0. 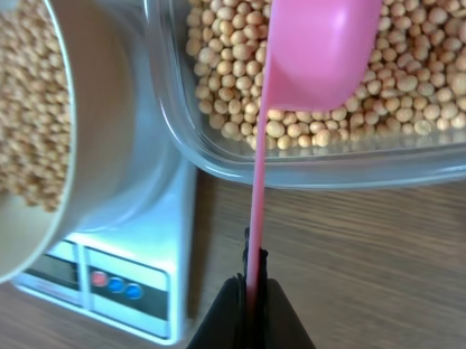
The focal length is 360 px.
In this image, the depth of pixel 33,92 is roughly 7.8in.
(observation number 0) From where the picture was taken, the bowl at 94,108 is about 5.9in away.
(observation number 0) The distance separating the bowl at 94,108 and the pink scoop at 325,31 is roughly 3.7in.
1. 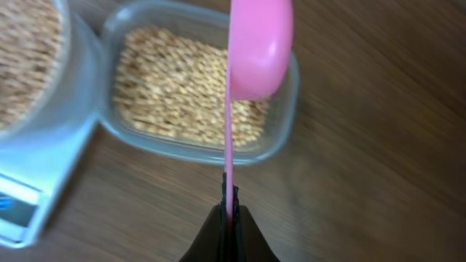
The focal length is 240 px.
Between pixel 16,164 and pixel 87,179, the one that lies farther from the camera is pixel 87,179.
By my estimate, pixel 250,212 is 10.7in from the camera.
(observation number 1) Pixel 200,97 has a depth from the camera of 9.0in.
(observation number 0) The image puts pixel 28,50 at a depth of 7.7in.
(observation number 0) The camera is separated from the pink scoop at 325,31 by 4.6in.
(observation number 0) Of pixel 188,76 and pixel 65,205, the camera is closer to pixel 65,205.
